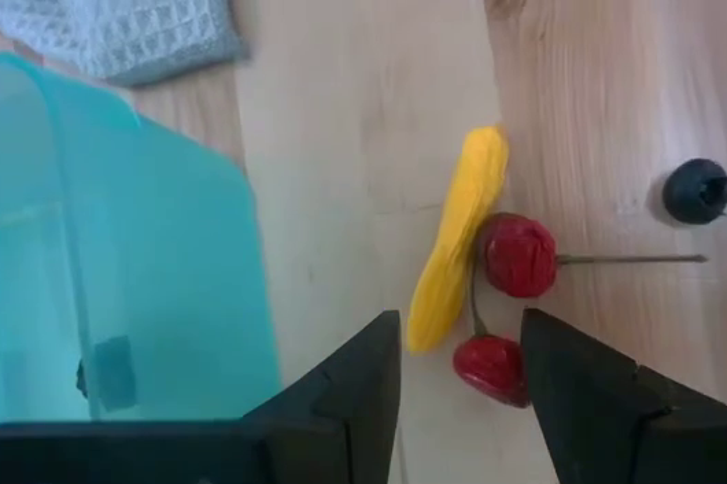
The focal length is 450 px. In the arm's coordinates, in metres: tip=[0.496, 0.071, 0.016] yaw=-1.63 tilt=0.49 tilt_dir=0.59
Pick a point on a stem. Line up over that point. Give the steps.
Stem: at (565, 259)
Going straight down, the gripper lands at: (478, 314)
Offset right in the image ≈ 0.024 m
Offset up in the image ≈ 0.016 m
Image right, in the arm's axes = (cos(yaw), sin(yaw)) = (cos(-1.63), sin(-1.63)) = (-0.059, -0.998)
Image up, in the arm's axes = (-sin(yaw), cos(yaw)) = (0.998, -0.059)
Move = offset right × image right + offset up × image up = 0.024 × (-0.059, -0.998) + 0.016 × (0.998, -0.059) = (0.015, -0.025) m
New position = tip + move = (0.496, 0.071) + (0.015, -0.025) = (0.511, 0.046) m
Length of the move = √(0.015² + (-0.025)²) = 0.029 m
Lined up to begin with (within 0.02 m)? 0.029 ≥ 0.02, so no
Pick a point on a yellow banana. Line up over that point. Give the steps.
Yellow banana: at (478, 180)
Going straight down, the gripper lands at: (478, 314)
Offset right in the image ≈ 0.002 m
Offset up in the image ≈ 0.038 m
Image right, in the arm's axes = (cos(yaw), sin(yaw)) = (cos(-1.63), sin(-1.63)) = (-0.059, -0.998)
Image up, in the arm's axes = (-sin(yaw), cos(yaw)) = (0.998, -0.059)
Move = offset right × image right + offset up × image up = 0.002 × (-0.059, -0.998) + 0.038 × (0.998, -0.059) = (0.038, -0.004) m
New position = tip + move = (0.496, 0.071) + (0.038, -0.004) = (0.534, 0.067) m
Length of the move = √(0.038² + (-0.004)²) = 0.038 m
Lined up to begin with (within 0.02 m)? 0.038 ≥ 0.02, so no
